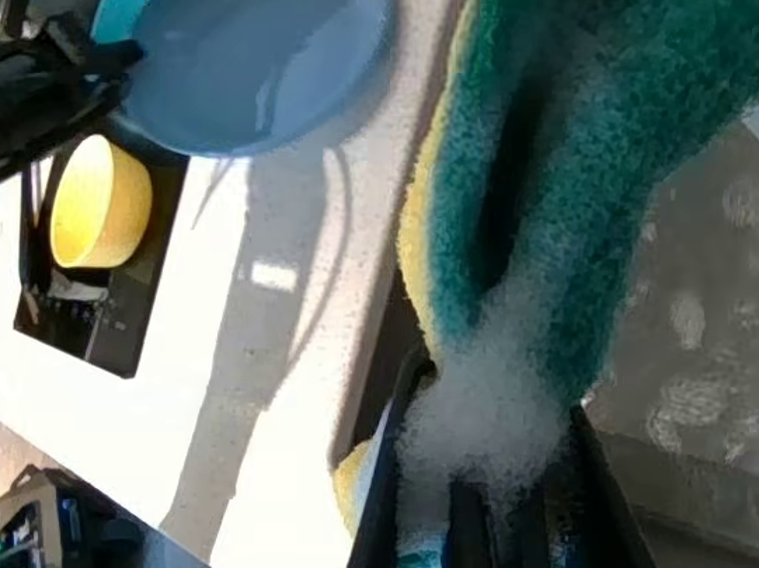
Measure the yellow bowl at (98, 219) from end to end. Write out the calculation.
True span: about 10.8 cm
Edges: (88, 267), (114, 146)
Span in pixels = sqrt((114 - 88)^2 + (267 - 146)^2) = 124 px
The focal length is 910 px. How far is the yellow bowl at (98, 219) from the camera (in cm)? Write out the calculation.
Depth = focal length * true span / span in pixels = 910 * 10.8 / 124 = 79.3 cm
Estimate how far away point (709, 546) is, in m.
0.61
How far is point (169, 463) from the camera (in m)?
0.74
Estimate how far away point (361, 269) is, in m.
0.60
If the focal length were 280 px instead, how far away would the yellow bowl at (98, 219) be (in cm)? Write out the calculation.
Depth = focal length * true span / span in pixels = 280 * 10.8 / 124 = 24.4 cm
